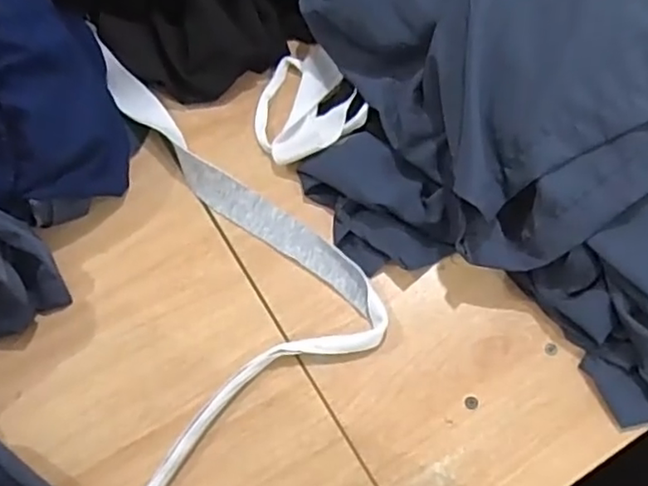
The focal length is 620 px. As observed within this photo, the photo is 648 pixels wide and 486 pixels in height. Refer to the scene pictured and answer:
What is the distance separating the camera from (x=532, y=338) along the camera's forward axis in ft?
1.389

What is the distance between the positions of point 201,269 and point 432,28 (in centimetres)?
24.1

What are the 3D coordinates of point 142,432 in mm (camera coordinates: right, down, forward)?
(-121, 126, 414)

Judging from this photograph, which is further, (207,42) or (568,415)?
(207,42)

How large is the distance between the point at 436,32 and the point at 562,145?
0.117 metres

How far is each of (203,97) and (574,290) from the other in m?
0.326

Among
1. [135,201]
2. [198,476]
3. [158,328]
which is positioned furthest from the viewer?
[135,201]

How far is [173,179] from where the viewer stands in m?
0.493

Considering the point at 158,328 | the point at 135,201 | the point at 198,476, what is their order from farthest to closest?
1. the point at 135,201
2. the point at 158,328
3. the point at 198,476

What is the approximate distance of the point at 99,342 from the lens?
437mm

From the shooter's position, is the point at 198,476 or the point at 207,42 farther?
the point at 207,42

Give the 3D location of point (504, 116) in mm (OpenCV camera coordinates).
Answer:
(117, -82, 402)

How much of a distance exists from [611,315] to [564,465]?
9.9 centimetres

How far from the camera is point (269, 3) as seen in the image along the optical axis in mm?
525

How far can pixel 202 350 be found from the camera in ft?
1.418

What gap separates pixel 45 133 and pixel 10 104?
3.0cm

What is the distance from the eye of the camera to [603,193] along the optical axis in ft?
1.270

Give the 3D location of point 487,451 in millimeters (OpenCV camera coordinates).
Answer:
(103, 132, 394)

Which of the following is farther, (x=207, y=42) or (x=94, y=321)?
(x=207, y=42)

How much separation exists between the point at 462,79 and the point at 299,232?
158 mm

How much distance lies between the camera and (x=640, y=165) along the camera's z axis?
383 mm

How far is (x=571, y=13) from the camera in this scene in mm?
388

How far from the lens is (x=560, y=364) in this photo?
1.359 feet
